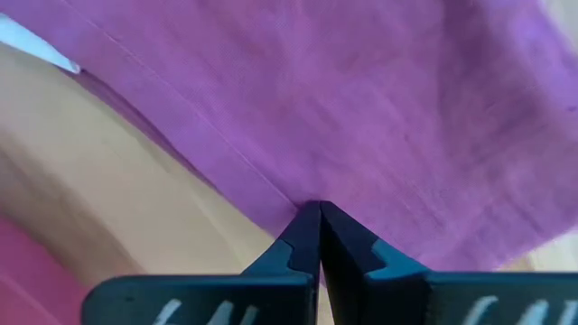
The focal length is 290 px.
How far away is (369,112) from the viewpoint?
0.10m

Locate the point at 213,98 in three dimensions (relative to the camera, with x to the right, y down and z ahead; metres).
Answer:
(-0.027, -0.022, 0.101)

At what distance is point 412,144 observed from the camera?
0.340 feet

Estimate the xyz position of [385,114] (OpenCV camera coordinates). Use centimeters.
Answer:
(3.2, -1.7, 10.1)

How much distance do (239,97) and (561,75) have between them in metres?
0.10

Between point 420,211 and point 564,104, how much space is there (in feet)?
0.19

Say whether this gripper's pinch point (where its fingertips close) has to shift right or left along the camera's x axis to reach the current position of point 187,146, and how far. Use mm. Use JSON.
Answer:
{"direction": "left", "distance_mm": 48}

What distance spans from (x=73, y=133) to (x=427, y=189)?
0.453ft

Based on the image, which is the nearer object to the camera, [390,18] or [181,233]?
[390,18]

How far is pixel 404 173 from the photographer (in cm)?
10.6

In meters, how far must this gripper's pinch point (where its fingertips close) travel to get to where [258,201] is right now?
0.02

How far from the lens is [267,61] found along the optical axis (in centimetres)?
9.6

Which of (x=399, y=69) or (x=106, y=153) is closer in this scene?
(x=399, y=69)

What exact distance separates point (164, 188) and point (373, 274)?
95 millimetres

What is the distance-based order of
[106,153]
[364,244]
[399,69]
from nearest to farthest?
[364,244]
[399,69]
[106,153]

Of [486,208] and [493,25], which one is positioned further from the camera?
[486,208]

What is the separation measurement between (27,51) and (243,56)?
0.07 meters

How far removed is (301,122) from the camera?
0.10m

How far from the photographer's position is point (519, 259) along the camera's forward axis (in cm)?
11.8

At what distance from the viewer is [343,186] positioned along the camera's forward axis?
10.8cm

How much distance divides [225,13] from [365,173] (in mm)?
71

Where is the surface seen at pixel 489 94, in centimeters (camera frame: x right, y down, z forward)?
(6.5, -2.3, 9.5)

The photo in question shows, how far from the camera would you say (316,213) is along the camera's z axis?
0.09 metres

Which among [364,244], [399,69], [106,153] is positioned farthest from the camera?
[106,153]

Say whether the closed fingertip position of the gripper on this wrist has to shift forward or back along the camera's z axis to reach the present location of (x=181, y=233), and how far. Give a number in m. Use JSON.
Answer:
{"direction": "forward", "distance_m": 0.022}

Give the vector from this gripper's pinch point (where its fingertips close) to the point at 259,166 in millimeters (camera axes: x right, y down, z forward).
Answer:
(-22, -17, -2)

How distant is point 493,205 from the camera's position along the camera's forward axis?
0.353ft
